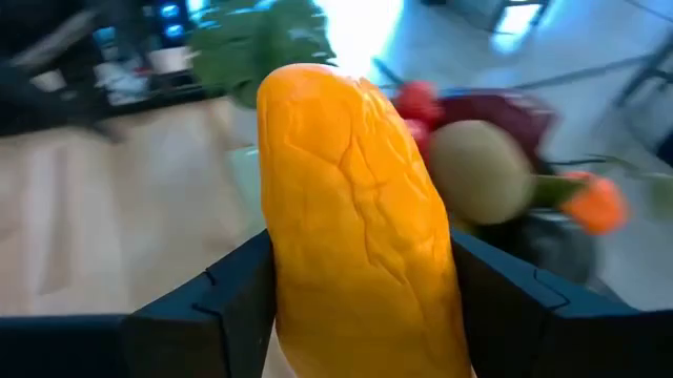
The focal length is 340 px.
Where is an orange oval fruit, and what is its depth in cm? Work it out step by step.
Position in the image: (358, 210)
Opposite edges: (269, 234), (446, 213)
Size in pixels = √((446 - 269)² + (234 - 213)²) = 178 px
Real size ≈ 4.7 cm
Distance from the camera = focal length × real size / size in pixels = 340 × 4.7 / 178 = 9.0 cm
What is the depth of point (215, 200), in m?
0.467
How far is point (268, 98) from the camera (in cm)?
9.6
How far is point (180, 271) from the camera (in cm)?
39.6
